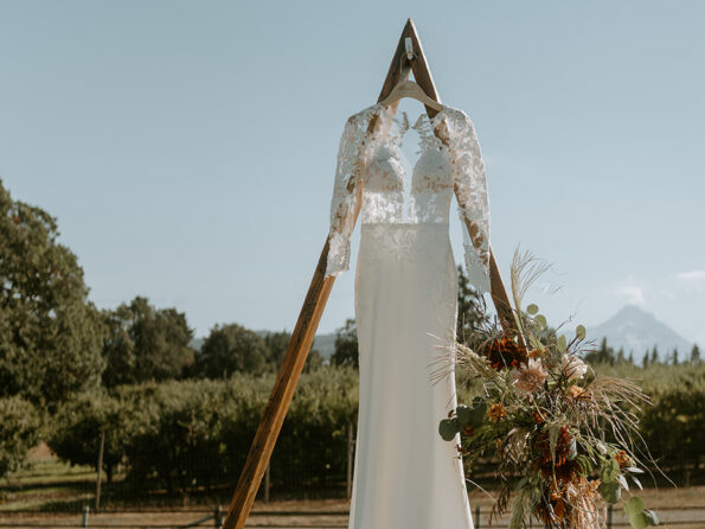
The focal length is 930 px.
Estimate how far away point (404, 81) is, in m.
2.816
